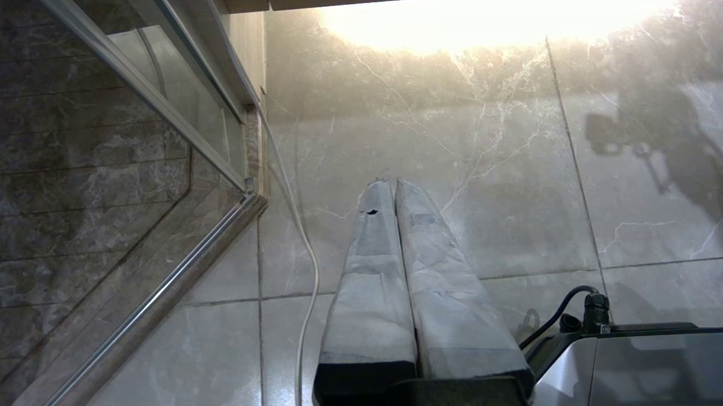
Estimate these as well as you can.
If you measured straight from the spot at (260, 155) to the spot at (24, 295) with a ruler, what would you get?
Straight line: 0.429 m.

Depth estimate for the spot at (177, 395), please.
0.579 m or so.

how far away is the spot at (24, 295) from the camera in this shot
Maybe 0.601 m.

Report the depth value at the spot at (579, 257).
I'd say 0.670 m.

